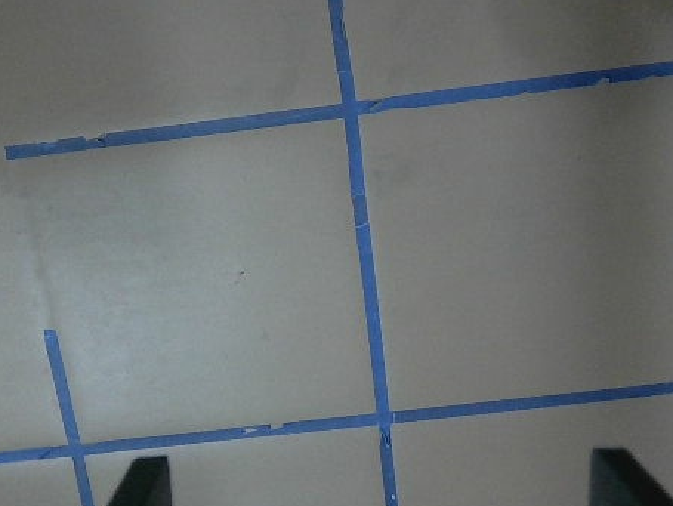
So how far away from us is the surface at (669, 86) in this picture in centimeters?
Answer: 47.2 cm
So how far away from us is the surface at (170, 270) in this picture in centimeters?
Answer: 50.9 cm
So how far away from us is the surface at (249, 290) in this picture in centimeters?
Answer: 51.3 cm
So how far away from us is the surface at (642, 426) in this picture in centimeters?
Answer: 54.2 cm
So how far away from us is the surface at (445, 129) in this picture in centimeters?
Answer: 48.0 cm
